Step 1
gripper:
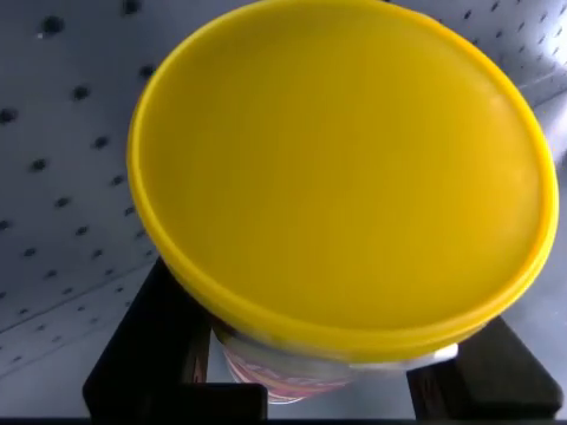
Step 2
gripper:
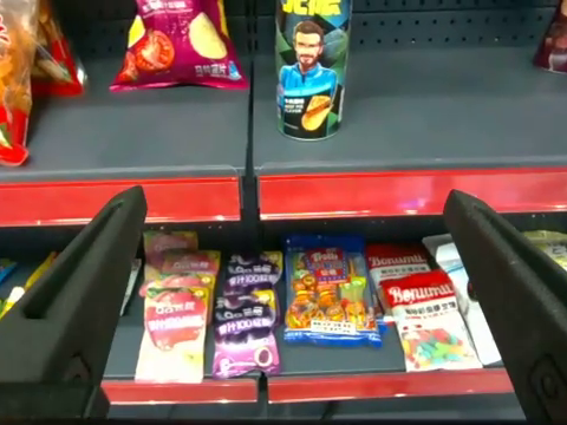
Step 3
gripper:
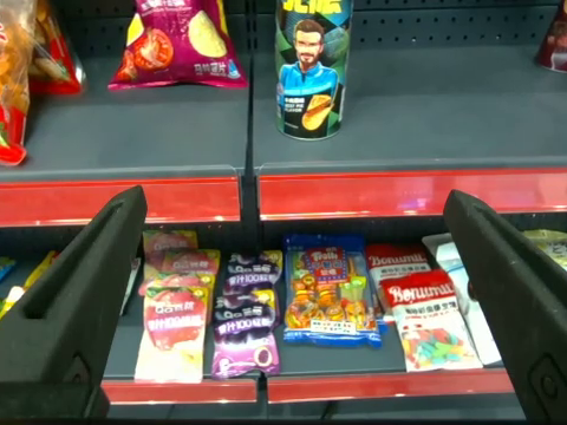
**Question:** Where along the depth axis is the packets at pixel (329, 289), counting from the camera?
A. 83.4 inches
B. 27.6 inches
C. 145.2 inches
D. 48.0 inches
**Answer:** B. 27.6 inches

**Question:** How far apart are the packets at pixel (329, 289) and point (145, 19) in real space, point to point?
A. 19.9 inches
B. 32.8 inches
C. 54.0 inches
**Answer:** A. 19.9 inches

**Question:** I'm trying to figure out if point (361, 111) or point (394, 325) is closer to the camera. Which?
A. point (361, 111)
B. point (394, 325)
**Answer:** A. point (361, 111)

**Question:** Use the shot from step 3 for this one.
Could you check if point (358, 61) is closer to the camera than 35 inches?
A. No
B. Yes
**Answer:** B. Yes

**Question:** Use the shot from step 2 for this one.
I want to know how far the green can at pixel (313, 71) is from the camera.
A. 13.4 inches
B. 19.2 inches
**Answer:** A. 13.4 inches

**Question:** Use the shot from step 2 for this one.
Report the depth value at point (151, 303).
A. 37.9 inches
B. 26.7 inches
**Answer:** B. 26.7 inches

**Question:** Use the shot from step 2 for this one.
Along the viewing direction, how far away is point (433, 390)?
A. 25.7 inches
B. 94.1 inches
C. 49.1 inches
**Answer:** A. 25.7 inches

